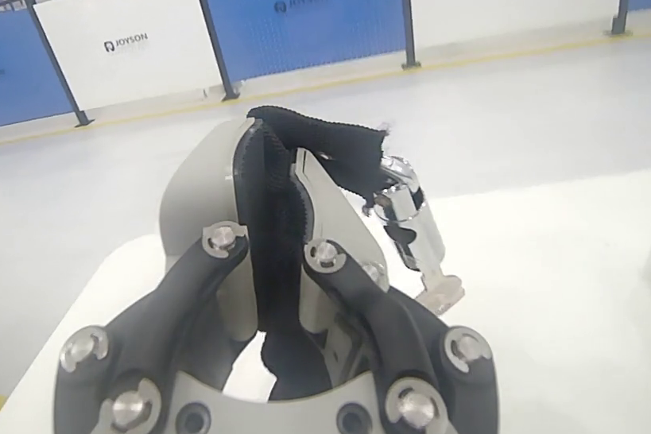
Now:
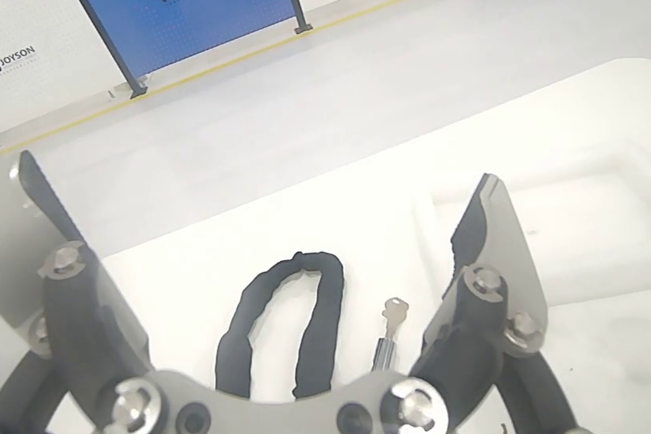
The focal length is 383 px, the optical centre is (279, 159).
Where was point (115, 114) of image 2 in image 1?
[205, 112]
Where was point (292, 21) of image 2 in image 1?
[400, 55]
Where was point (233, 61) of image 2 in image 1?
[330, 85]
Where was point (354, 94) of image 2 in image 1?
[461, 138]
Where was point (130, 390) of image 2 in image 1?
on the gripper
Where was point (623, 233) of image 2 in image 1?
out of view
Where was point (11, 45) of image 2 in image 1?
[128, 29]
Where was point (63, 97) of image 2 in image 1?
[160, 88]
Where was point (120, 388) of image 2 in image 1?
on the gripper
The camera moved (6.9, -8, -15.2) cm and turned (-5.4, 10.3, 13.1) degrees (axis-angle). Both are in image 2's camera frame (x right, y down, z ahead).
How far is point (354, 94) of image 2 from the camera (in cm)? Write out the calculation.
In image 1: (461, 138)
Lens distortion: small
With the camera's turn undone = (461, 138) rotated by (5.4, -10.3, -13.1) degrees = (372, 73)
Shift in y = 73 - 94 = -21 px
Pixels from centre = 73 - 159 = -86 px
Depth = (focal length · move down - pixels from centre · move ahead) / shift = (383 · (-8) - (-86) · (-15.2)) / (-21) = (-3064 - 1307.2) / (-21) = -4371.2 / (-21) = 208.2 cm
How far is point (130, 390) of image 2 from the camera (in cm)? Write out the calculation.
In image 1: it moves with the camera, so can't triangulate
Depth by eye ≈ 6.0 cm
